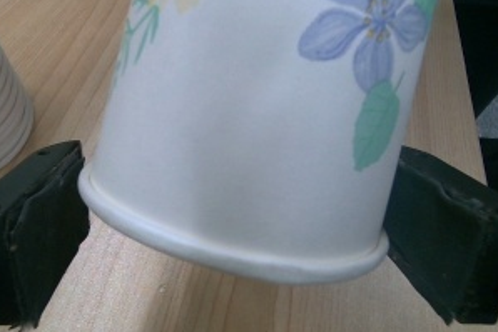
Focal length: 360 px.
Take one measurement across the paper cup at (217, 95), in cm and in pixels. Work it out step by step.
Real size ≈ 5.7 cm
Endpoints: (115, 75), (403, 133)
Apparent size = √((403 − 115)² + (133 − 75)²) = 294 px
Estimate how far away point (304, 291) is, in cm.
14.3
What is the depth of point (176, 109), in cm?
6.3
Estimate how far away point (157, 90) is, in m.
0.06
